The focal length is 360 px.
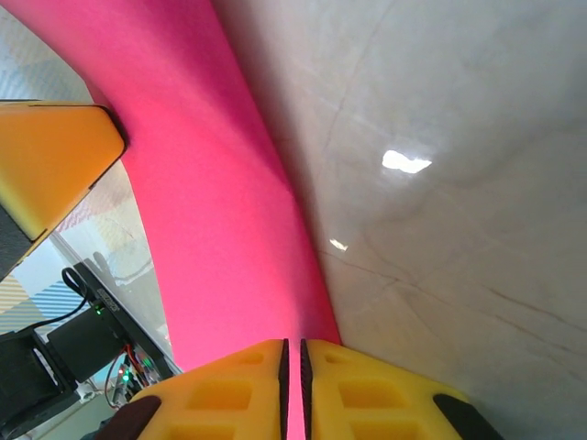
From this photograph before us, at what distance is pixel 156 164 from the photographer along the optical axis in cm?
10.6

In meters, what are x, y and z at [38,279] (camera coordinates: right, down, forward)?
(-0.437, 0.101, 0.621)

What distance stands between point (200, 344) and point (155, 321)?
0.410 feet

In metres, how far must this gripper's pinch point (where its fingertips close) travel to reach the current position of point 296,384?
0.016

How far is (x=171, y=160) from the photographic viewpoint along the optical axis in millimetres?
99

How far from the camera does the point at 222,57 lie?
0.063 metres

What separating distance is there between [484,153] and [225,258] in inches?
2.97

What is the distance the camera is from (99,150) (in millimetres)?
108

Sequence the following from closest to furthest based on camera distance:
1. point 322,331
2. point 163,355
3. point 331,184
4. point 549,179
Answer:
point 549,179 → point 331,184 → point 322,331 → point 163,355

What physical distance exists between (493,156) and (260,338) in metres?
0.088

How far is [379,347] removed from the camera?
7.4cm

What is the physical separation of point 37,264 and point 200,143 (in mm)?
679

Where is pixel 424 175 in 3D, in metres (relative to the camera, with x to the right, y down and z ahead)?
(0.018, -0.006, 0.047)

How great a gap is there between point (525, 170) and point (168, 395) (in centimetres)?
6.4

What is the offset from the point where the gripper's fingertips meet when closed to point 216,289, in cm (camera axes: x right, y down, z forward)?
(-2.5, -1.3, 2.3)

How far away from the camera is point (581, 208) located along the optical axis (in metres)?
0.036

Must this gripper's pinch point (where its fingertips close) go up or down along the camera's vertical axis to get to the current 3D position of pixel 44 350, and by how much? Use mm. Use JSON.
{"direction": "down", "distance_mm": 89}

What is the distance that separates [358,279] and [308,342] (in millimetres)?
26

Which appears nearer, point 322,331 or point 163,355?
point 322,331

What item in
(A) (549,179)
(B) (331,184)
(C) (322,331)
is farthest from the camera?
(C) (322,331)

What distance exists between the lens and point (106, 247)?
0.252 meters

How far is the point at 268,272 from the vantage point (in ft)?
0.288

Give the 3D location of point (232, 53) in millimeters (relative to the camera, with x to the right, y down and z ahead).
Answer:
(-10, -29, 62)

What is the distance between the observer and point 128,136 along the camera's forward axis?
0.367 ft

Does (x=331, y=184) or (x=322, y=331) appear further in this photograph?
(x=322, y=331)

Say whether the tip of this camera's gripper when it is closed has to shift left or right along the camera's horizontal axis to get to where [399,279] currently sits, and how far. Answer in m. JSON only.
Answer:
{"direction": "right", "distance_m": 0.017}
